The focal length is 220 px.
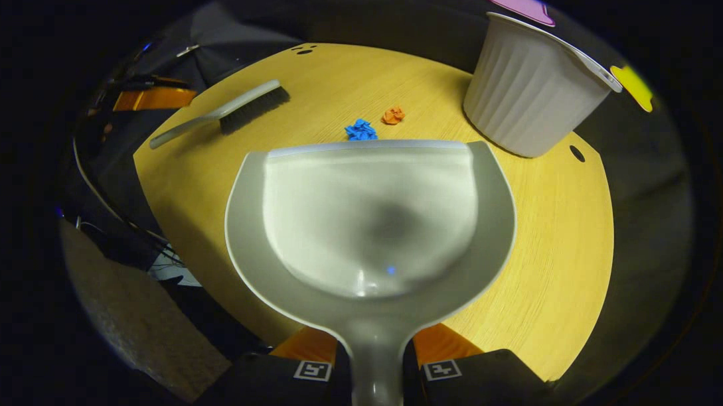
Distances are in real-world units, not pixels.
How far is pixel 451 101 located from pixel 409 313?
1.389 ft

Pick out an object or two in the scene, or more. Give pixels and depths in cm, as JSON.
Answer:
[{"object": "blue paper scrap", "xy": [361, 130], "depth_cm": 27.4}, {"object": "round wooden table", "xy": [546, 251], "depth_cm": 20.3}, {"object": "orange scrap", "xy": [393, 115], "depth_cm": 30.4}, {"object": "white ribbed bin", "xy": [525, 99], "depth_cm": 19.0}, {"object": "dustpan", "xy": [373, 225], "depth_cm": 16.7}, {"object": "small broom", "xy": [223, 113], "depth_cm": 27.2}]

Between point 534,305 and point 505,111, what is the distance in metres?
0.310

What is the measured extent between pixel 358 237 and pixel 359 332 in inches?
3.30

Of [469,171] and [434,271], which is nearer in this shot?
[434,271]

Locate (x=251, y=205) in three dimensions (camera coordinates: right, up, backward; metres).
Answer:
(-0.092, -0.001, -0.161)

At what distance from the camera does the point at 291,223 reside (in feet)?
0.564

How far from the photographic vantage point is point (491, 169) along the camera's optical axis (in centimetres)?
14.9

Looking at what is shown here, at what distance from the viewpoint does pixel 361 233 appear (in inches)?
6.51

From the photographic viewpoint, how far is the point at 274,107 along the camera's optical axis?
0.349 m

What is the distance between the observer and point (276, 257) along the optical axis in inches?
6.19

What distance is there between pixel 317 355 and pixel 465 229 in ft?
0.473

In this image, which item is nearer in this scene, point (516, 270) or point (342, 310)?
point (342, 310)

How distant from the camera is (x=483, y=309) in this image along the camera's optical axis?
0.587ft

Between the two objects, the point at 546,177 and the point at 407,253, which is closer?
the point at 407,253

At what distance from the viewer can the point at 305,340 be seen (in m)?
0.090

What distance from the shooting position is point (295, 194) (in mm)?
180

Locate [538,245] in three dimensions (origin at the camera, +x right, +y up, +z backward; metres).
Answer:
(0.240, -0.061, -0.209)
